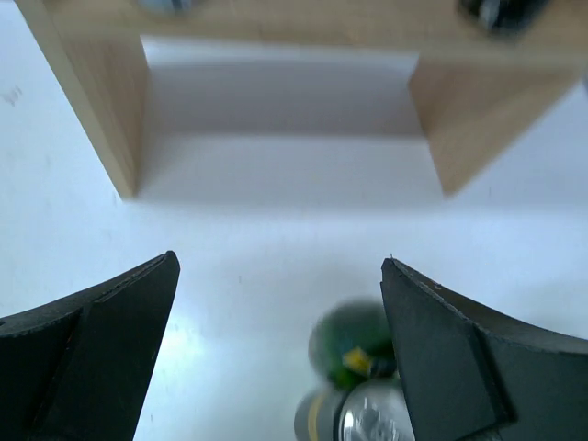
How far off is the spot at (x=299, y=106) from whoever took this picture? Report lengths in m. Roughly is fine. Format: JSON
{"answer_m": 0.48}
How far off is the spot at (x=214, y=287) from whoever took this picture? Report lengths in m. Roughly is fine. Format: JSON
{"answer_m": 0.36}
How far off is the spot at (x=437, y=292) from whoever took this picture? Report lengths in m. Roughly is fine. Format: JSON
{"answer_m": 0.10}
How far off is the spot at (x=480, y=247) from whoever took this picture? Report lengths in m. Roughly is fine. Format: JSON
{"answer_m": 0.43}
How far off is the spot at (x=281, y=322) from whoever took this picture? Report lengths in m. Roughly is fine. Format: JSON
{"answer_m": 0.35}
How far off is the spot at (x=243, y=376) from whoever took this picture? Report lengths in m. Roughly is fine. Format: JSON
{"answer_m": 0.33}
